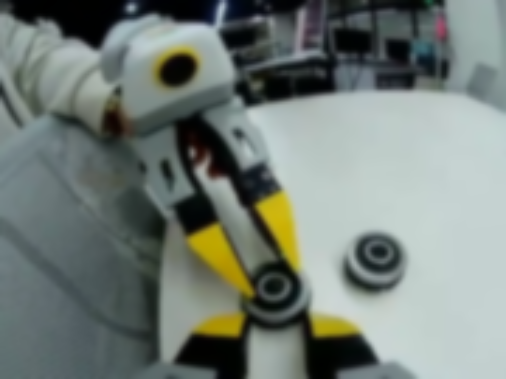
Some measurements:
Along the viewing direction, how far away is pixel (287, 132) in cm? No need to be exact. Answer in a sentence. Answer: Its depth is about 36 centimeters.
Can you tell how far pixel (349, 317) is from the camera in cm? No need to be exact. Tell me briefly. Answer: Maybe 11 centimeters.
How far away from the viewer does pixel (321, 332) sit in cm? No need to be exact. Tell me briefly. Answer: Depth: 8 centimeters.
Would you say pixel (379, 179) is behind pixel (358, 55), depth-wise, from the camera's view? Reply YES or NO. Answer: NO
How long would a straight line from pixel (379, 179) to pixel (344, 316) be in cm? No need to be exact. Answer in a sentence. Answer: The distance is about 16 centimeters.
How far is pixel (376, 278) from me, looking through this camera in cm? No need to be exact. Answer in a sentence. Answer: It's about 11 centimeters away.
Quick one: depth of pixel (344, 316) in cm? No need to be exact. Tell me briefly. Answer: Somewhere near 11 centimeters.
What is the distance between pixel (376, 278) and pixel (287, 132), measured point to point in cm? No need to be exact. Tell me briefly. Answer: About 29 centimeters.
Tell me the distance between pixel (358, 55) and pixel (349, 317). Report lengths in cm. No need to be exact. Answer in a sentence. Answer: It's about 287 centimeters.
